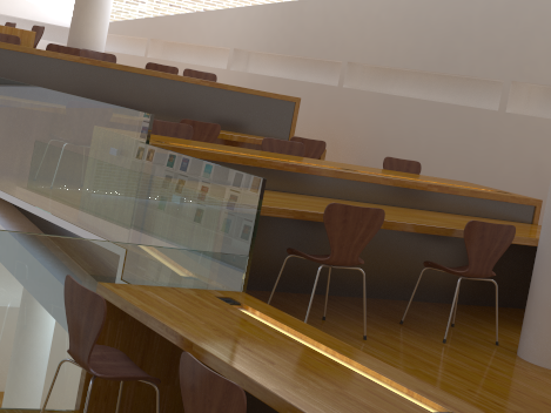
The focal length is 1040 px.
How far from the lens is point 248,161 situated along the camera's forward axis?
20.2ft

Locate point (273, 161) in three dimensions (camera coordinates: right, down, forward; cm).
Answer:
(-2, -27, 625)

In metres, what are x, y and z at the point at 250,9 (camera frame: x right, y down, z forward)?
(-0.28, -2.29, 11.98)

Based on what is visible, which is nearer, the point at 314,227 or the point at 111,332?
the point at 111,332

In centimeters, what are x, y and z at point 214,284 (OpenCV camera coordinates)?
(-29, 36, 489)

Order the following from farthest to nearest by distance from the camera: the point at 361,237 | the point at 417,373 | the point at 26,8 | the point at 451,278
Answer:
1. the point at 26,8
2. the point at 451,278
3. the point at 361,237
4. the point at 417,373

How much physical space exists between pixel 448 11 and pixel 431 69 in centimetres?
54

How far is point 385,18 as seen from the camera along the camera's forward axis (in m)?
10.0

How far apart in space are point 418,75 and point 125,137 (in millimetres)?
4606

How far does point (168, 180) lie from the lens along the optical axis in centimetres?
554

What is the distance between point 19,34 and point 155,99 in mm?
2771

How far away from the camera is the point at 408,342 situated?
18.8ft

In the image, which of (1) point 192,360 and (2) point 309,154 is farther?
(2) point 309,154

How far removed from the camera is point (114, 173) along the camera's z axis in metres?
5.99

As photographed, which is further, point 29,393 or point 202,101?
point 202,101

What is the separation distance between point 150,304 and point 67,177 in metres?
2.34

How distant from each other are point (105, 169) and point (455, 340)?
2218 mm

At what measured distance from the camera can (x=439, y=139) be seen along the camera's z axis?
9.26 metres

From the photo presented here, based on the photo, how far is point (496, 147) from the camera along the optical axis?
8722 millimetres

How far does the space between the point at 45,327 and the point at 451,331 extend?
2.67 m

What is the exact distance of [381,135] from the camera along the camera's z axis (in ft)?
32.5

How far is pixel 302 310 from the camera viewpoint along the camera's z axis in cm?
599

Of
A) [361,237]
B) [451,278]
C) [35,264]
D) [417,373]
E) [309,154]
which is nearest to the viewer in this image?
[35,264]
